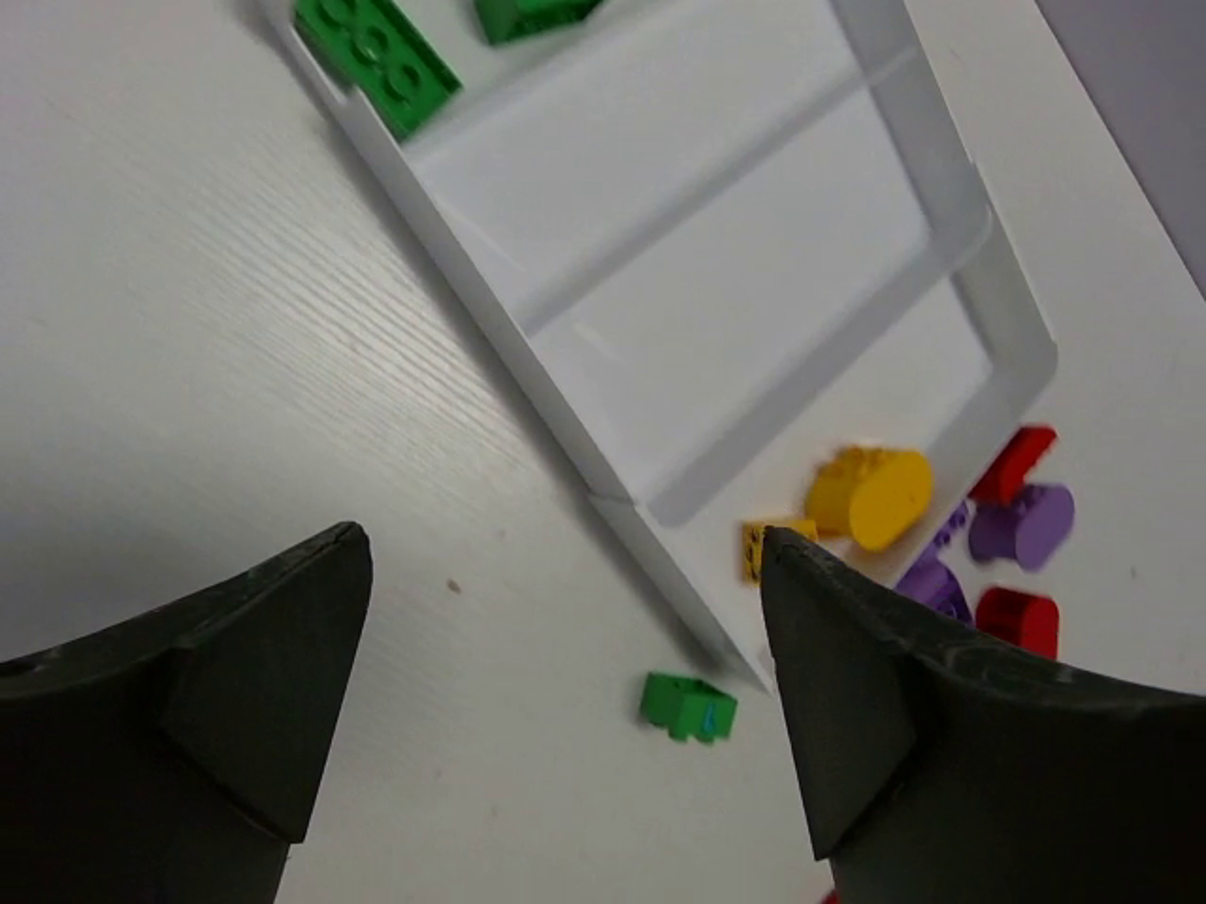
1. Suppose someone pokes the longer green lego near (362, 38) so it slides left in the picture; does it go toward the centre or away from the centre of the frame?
away from the centre
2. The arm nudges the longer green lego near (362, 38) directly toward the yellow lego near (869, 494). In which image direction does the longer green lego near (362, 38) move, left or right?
right
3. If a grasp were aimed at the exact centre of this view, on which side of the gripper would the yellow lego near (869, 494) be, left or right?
right
